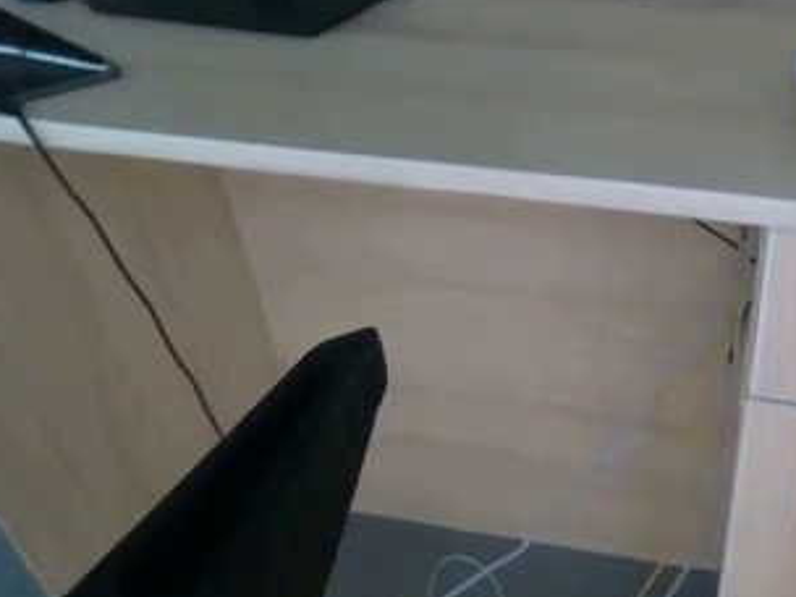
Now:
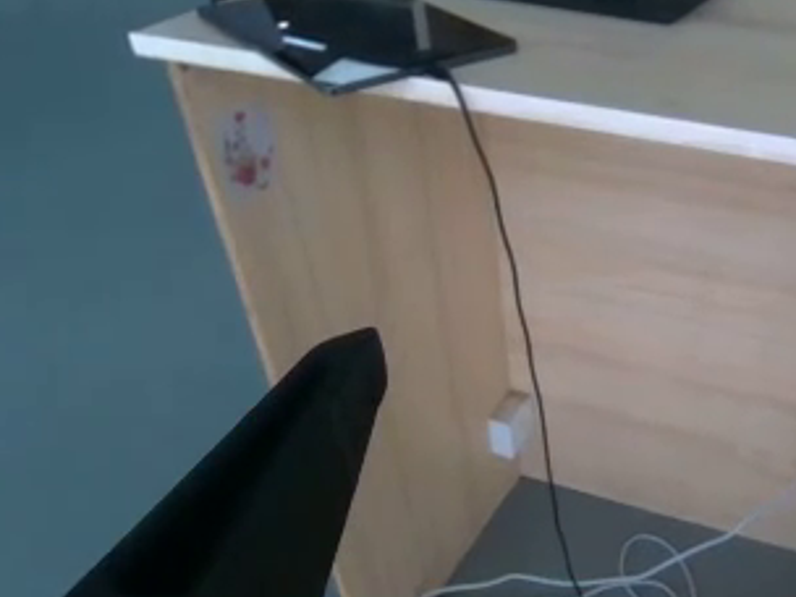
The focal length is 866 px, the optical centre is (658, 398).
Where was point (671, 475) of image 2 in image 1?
[473, 492]
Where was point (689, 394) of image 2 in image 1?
[473, 408]
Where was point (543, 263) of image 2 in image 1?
[298, 288]
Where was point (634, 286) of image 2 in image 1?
[395, 305]
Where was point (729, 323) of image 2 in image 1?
[496, 334]
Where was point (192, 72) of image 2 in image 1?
out of view
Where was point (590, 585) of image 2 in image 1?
out of view
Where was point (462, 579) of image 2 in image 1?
out of view
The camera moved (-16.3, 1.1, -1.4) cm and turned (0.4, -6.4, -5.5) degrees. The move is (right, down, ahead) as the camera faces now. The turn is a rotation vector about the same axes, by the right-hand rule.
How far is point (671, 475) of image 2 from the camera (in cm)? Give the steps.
Same point in image 1: (473, 492)
Lens distortion: small
Without the rotation = (473, 492) rotated by (-0.4, 6.4, 5.5) degrees = (564, 483)
Parallax in x = 564 − 671 = -107 px
Pixels from centre = 564 − 658 = -94 px
Depth = (focal length × move right − pixels from centre × move ahead) / parallax = (866 × (-16.3) − (-94) × (-1.4)) / (-107) = (-14115.8 − 131.6) / (-107) = -14247.4 / (-107) = 133.2 cm
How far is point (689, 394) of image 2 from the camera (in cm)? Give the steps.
Same point in image 1: (473, 408)
Lens distortion: small
Without the rotation = (473, 408) rotated by (-0.4, 6.4, 5.5) degrees = (572, 401)
Parallax in x = 572 − 689 = -117 px
Pixels from centre = 572 − 658 = -86 px
Depth = (focal length × move right − pixels from centre × move ahead) / parallax = (866 × (-16.3) − (-86) × (-1.4)) / (-117) = (-14115.8 − 120.4) / (-117) = -14236.2 / (-117) = 121.7 cm
